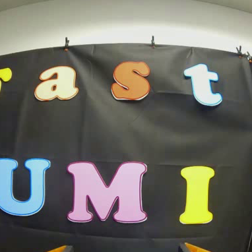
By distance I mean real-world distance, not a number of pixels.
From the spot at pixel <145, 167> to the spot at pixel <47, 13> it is 1.706 m.
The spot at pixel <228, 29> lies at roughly 1.473 m from the camera.
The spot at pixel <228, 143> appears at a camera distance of 0.975 m.
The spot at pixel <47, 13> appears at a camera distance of 1.574 m.
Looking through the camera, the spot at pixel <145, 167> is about 0.931 m away.
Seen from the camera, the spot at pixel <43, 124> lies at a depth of 1.015 m.
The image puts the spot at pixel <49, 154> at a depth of 0.956 m.
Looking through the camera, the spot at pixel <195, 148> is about 0.965 m away.
